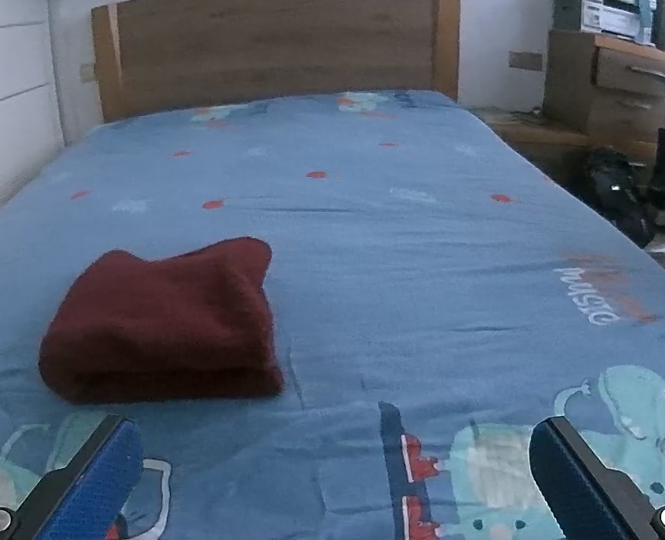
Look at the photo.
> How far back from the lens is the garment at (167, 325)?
Looks like 0.43 m.
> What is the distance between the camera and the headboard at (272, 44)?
1.76 m from the camera.
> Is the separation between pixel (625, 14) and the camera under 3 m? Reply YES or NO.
YES
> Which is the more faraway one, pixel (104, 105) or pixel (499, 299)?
The farther one is pixel (104, 105).
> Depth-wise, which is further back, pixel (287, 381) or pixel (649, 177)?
Pixel (649, 177), by depth.
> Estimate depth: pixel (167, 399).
Approximately 0.43 m.
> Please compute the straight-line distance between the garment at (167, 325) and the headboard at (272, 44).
Close to 1.65 m.
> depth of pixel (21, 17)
Close to 1.42 m.
